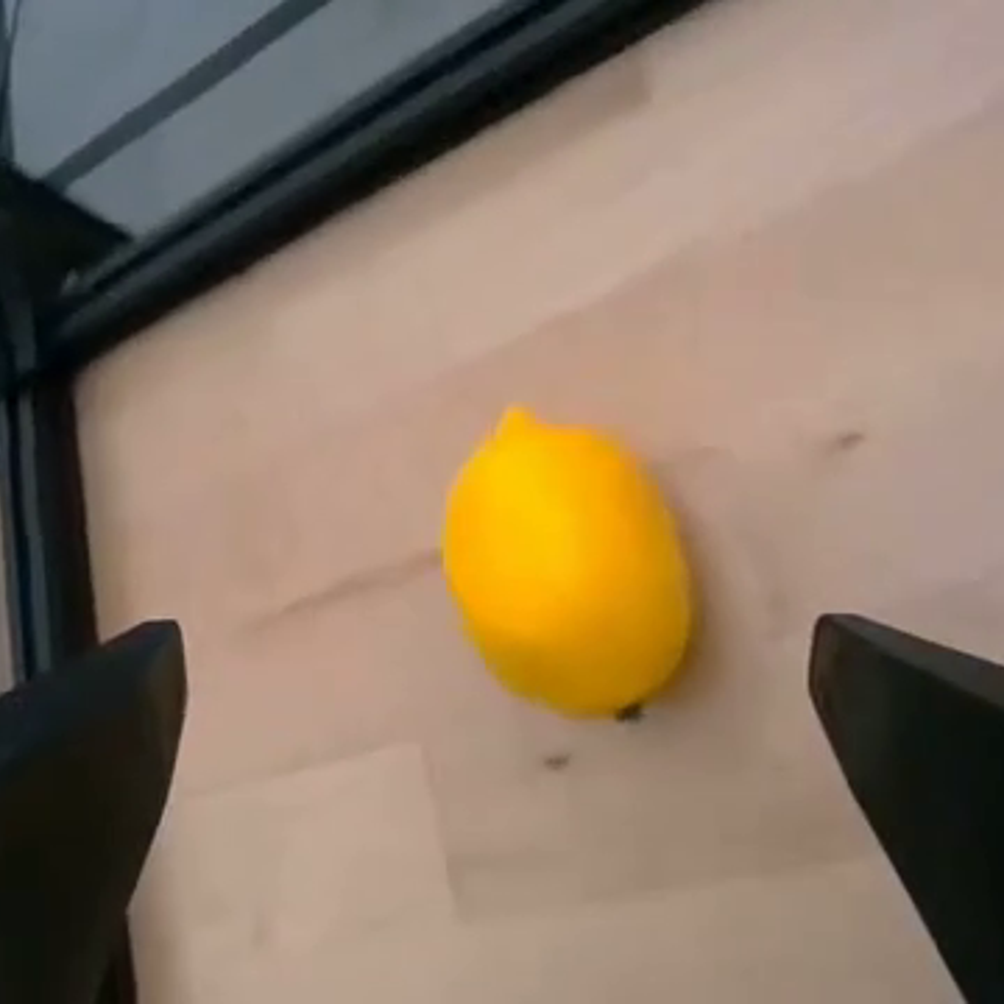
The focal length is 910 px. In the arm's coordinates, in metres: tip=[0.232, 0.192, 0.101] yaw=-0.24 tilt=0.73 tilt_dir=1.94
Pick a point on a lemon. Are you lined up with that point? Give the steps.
Lemon: at (564, 561)
Spot straight below the gripper: (653, 692)
Gap right in the image: about -0.011 m
Gap up in the image: about 0.025 m
Image right, in the arm's axes = (cos(yaw), sin(yaw)) = (cos(-0.24), sin(-0.24)) = (0.971, -0.238)
Image up, in the arm's axes = (-sin(yaw), cos(yaw)) = (0.238, 0.971)
Move = gap right * image right + gap up * image up = -0.011 * (0.971, -0.238) + 0.025 * (0.238, 0.971) = (-0.005, 0.027) m
Target = tip + move = (0.232, 0.192) + (-0.005, 0.027) = (0.227, 0.219) m
Distance to move = sqrt((-0.005)^2 + 0.027^2) = 0.027 m
Lined up (within 0.02 m)? 0.027 >= 0.02, so no
